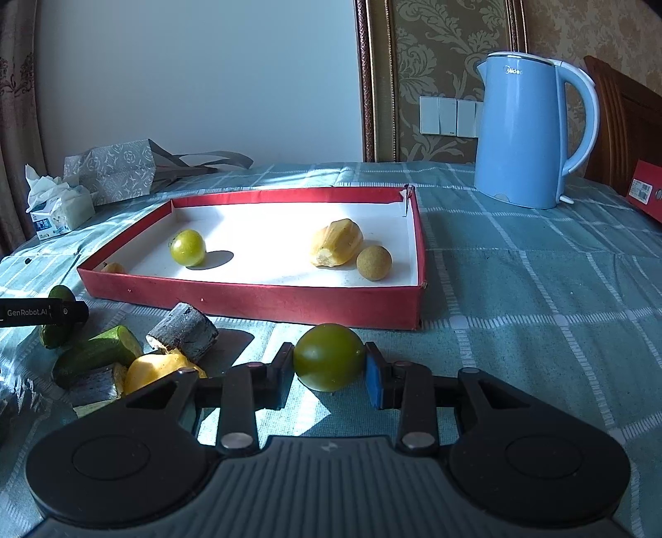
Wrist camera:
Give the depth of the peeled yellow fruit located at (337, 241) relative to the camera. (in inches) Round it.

About 10 in

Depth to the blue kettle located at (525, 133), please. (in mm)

About 341 mm

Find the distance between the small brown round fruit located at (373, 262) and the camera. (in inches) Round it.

About 9 in

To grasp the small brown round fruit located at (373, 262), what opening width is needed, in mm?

About 27 mm

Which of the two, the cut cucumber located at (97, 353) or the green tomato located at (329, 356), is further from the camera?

The cut cucumber

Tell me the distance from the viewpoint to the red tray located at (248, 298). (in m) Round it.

About 0.20 m

